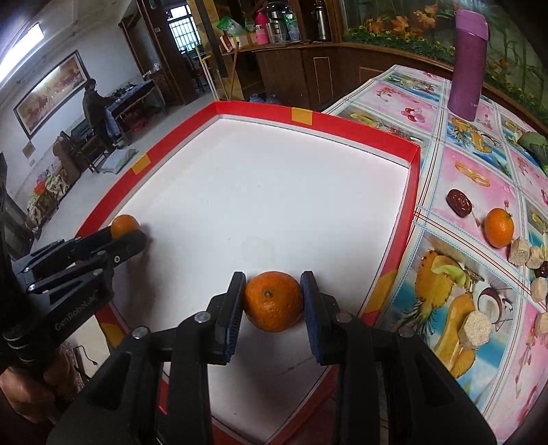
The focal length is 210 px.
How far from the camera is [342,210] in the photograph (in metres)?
0.15

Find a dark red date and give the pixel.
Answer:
[459,203]

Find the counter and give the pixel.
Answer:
[480,192]

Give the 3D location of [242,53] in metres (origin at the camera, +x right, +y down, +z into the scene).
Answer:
(-0.259, -1.530, 1.392)

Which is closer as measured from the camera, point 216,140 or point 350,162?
point 350,162

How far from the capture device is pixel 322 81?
1.15 m

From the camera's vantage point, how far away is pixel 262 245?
0.15m

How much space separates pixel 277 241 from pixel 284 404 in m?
0.11

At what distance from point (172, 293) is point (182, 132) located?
0.20 metres

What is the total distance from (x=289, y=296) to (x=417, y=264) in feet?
0.33

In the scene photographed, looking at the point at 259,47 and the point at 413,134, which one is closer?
the point at 413,134

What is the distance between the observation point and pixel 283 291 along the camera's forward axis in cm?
9.8

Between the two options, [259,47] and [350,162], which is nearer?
[350,162]

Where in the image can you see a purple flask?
(468, 58)

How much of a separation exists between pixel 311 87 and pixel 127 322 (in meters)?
1.52

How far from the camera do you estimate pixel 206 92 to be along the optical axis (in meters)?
3.07

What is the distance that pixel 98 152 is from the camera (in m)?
2.62

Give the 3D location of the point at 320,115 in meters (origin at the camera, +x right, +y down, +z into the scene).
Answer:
(0.049, -0.112, 0.190)

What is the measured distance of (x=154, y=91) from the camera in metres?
2.64

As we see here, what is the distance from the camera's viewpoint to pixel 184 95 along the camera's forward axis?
2857mm
